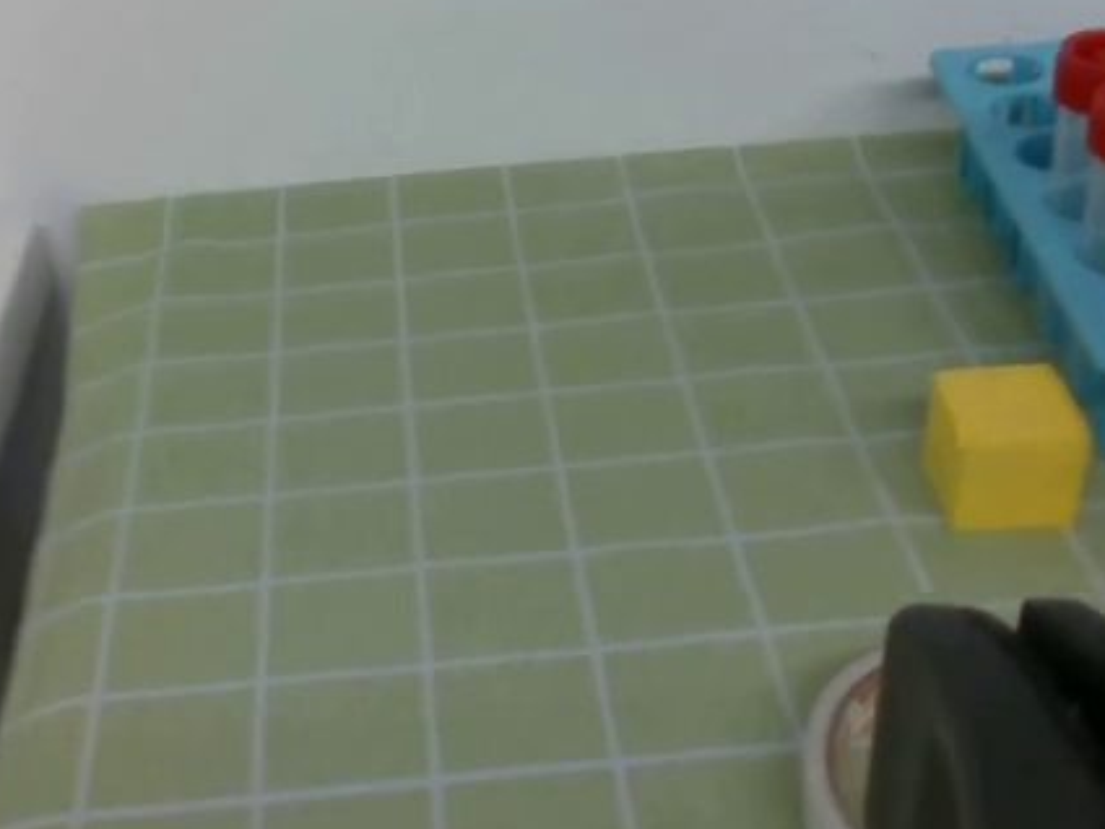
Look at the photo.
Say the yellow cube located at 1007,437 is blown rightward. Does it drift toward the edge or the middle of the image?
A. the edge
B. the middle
A.

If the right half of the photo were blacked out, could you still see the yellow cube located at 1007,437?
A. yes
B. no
B.

